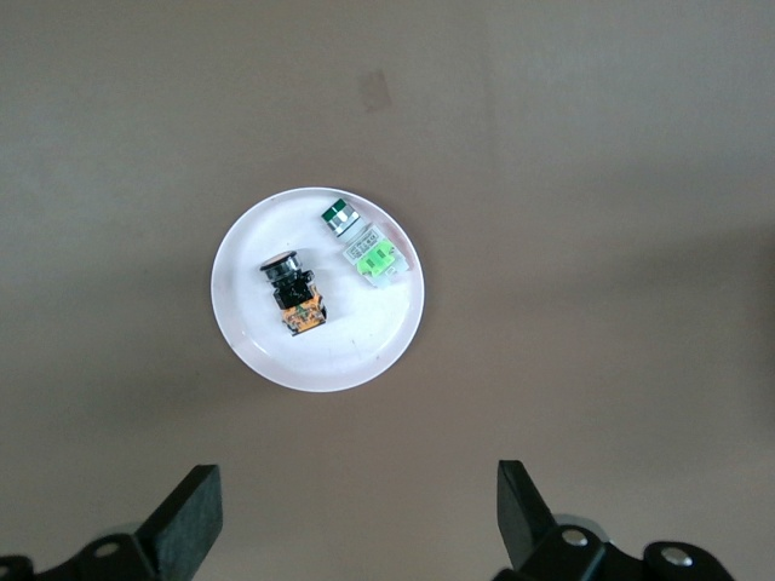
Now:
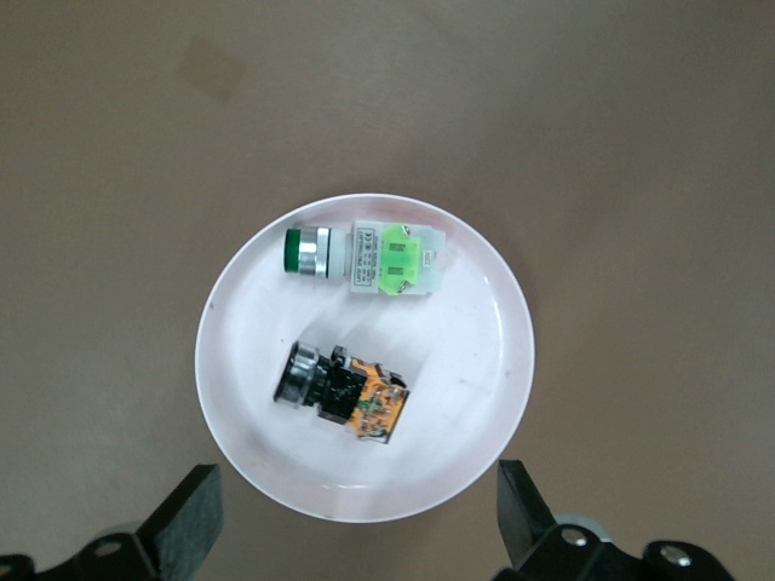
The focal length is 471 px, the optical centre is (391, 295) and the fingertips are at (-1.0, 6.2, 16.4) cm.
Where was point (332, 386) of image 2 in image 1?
[293, 287]
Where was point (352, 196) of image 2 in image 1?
[381, 211]
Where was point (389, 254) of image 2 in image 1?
[374, 253]
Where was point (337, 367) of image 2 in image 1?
[303, 280]
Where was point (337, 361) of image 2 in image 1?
[305, 277]
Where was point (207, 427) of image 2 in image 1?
[216, 252]
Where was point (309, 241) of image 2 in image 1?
[345, 213]
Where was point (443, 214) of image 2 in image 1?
[414, 257]
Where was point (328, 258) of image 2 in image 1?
[346, 229]
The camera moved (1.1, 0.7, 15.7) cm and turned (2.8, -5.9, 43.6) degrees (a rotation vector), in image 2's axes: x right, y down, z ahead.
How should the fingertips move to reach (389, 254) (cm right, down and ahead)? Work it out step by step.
Same point in image 1: (374, 253)
Lens distortion: small, but the point shifts too little to triangulate reliably
Estimated depth ≈ 23.8 cm
Right of the camera = (x - centre x) · depth / focal length = (389 - 391) · 23.8 / 471 = -0.1 cm
Down from the camera = (y - centre y) · depth / focal length = (254 - 295) · 23.8 / 471 = -2.1 cm
From the fingertips = (right, down, depth) - fingertips = (-0.1, -2.1, 23.8) - (-1.0, 6.2, 16.4) = (0.9, -8.3, 7.4) cm
If I closed now, would that point be between the fingertips? no
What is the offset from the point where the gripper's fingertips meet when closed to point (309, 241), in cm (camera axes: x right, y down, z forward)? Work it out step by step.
Same point in image 1: (345, 213)
Lens distortion: small
Corrected for the turn = (345, 213) rotated by (-2.8, 5.9, -43.6) degrees = (354, 271)
Shift in x = 354 - 309 = 45 px
Pixels from centre = 354 - 391 = -37 px
Depth = (focal length · move right - pixels from centre · move ahead) / shift = (471 · 1.1 - (-37) · 15.7) / 45 = (518.1 - (-580.9)) / 45 = 1099 / 45 = 24.4 cm
Right of the camera = (x - centre x) · depth / focal length = (309 - 391) · 24.4 / 471 = -4.2 cm
Down from the camera = (y - centre y) · depth / focal length = (241 - 295) · 24.4 / 471 = -2.8 cm
From the fingertips = (right, down, depth) - fingertips = (-4.2, -2.8, 24.4) - (-1.0, 6.2, 16.4) = (-3.2, -9.0, 8.0) cm
If I closed now, would that point be between the fingertips? no
